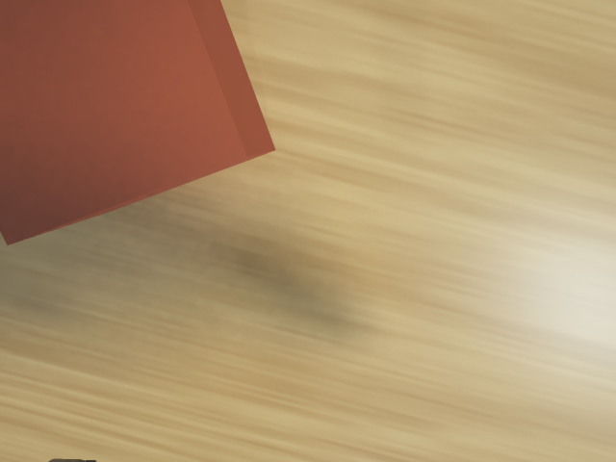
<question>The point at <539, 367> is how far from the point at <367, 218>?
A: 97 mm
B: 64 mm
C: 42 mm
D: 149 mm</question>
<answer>B: 64 mm</answer>
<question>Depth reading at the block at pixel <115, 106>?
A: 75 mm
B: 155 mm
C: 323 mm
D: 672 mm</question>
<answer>A: 75 mm</answer>
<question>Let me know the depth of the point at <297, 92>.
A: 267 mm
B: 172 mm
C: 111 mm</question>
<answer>C: 111 mm</answer>
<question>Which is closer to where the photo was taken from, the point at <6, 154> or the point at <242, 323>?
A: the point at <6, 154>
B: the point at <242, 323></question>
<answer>A: the point at <6, 154></answer>
